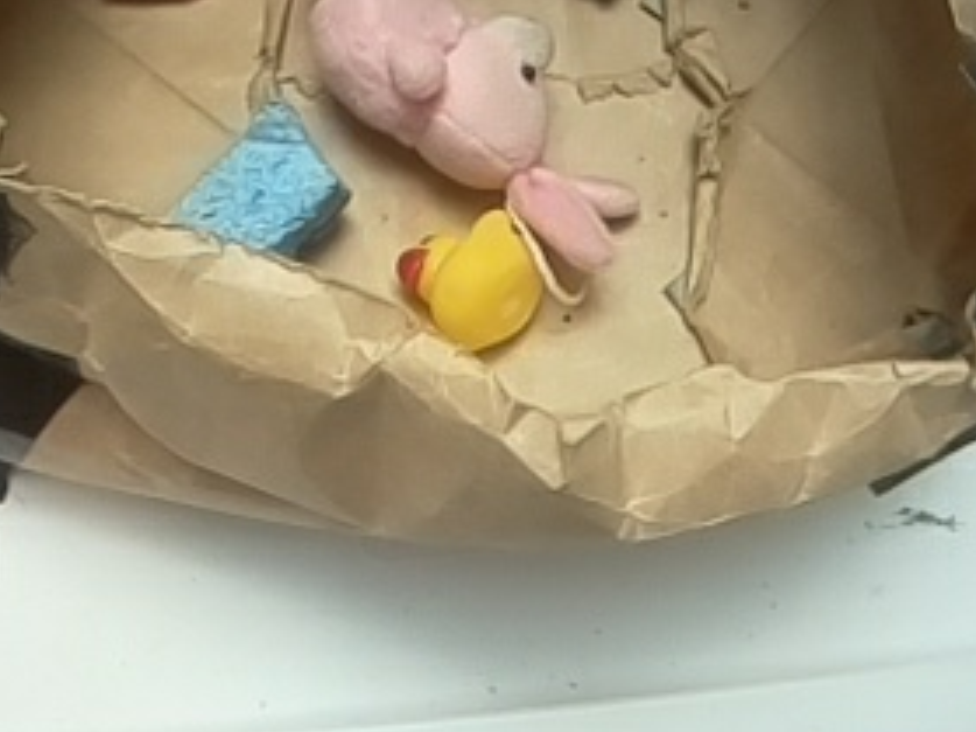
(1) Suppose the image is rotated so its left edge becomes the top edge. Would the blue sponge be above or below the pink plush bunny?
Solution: above
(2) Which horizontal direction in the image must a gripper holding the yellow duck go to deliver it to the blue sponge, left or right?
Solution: left
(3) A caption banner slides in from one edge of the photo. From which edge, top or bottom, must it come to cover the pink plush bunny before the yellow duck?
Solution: top
